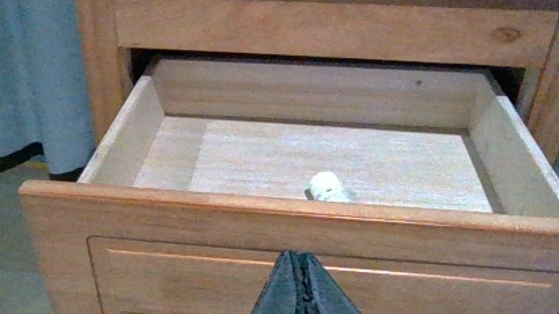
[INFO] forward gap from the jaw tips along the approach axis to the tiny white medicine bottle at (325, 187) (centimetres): 32.4
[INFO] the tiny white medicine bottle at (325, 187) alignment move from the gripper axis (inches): right: 2.5, then down: 7.6
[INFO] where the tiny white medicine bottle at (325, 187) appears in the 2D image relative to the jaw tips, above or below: above
